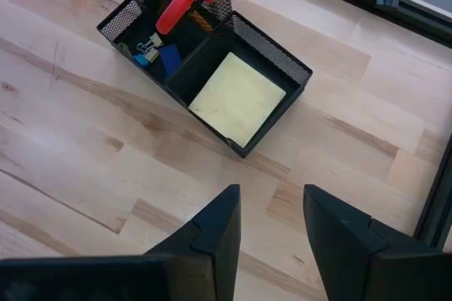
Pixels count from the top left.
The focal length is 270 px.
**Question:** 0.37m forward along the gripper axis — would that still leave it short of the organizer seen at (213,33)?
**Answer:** No.

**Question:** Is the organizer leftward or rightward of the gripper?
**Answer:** Left.

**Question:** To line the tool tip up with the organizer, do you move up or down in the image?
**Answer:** Up.

